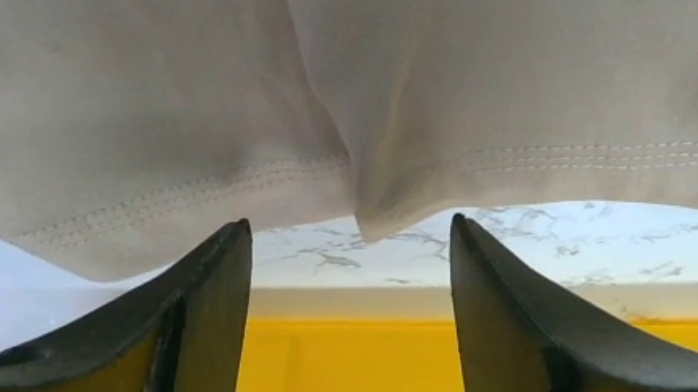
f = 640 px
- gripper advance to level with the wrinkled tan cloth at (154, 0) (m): 0.026
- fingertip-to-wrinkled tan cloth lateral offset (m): left: 0.040
